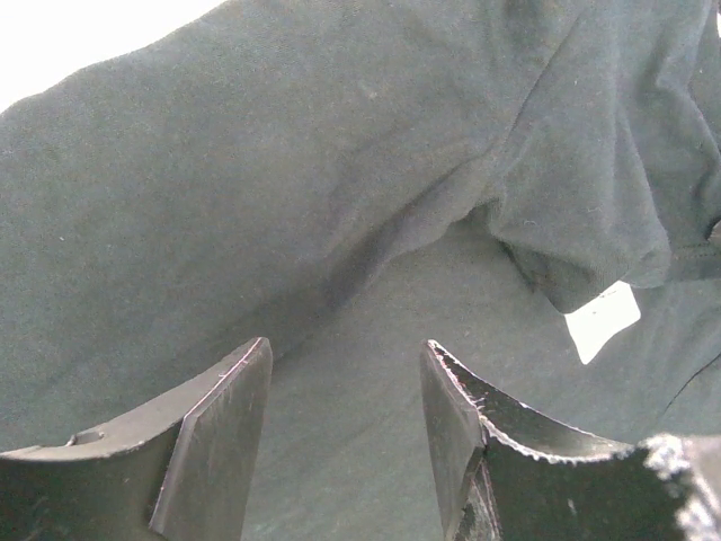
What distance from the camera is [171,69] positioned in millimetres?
154

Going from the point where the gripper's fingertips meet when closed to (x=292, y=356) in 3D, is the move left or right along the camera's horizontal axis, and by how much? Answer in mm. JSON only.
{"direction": "left", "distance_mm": 24}

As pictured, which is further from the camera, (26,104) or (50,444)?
(50,444)

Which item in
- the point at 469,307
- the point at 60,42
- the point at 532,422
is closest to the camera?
the point at 532,422

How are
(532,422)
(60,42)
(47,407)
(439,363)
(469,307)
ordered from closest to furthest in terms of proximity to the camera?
(532,422)
(439,363)
(60,42)
(47,407)
(469,307)

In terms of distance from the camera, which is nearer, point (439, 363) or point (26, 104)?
point (439, 363)

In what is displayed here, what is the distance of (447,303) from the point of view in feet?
0.702

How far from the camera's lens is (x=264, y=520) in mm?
202

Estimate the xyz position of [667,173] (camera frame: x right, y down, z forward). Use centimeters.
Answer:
(17.0, -5.7, 24.6)

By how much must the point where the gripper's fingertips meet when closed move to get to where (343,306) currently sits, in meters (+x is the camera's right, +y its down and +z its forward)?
(-0.002, -0.011, 0.041)

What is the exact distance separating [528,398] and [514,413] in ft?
0.579

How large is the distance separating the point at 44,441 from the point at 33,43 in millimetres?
139

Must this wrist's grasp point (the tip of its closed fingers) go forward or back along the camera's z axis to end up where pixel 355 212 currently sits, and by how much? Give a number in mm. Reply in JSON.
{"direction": "forward", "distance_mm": 28}

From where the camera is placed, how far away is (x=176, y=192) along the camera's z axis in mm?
163

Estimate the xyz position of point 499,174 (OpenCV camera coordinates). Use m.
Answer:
(0.052, -0.039, 0.172)

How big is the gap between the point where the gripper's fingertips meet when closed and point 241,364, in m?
0.042

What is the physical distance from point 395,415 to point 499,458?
157 millimetres

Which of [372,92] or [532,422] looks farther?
[372,92]

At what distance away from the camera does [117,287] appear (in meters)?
0.162

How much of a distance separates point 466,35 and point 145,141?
0.137m

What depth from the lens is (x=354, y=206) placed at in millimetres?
176

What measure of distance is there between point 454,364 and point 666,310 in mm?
222

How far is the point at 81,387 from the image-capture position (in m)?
0.163

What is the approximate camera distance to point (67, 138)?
0.148 metres

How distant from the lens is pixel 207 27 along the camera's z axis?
155 millimetres

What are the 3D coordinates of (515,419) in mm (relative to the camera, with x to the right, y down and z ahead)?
(27, 27, 80)

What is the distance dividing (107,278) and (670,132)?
287 mm
